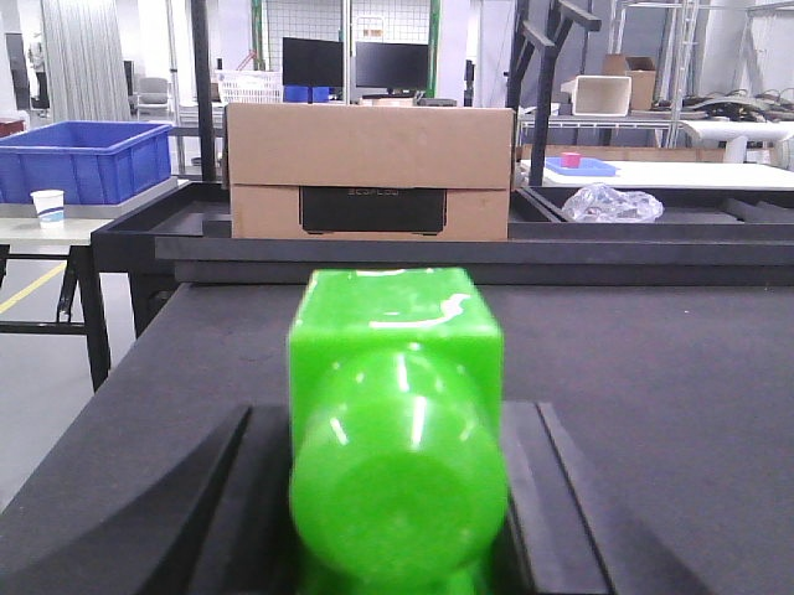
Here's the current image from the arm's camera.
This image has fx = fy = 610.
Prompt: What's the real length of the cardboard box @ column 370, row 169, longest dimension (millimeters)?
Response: It measures roughly 440 mm.

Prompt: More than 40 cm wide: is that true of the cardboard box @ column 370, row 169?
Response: No

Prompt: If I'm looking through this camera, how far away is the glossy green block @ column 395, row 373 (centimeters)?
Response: That's 8.3 cm.

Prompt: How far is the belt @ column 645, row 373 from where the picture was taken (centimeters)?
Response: Its depth is about 73.5 cm.

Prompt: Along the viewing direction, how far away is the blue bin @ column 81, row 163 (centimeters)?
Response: Maybe 139.1 cm.

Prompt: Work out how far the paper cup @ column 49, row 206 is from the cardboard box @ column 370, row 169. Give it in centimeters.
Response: 80.5 cm or so.

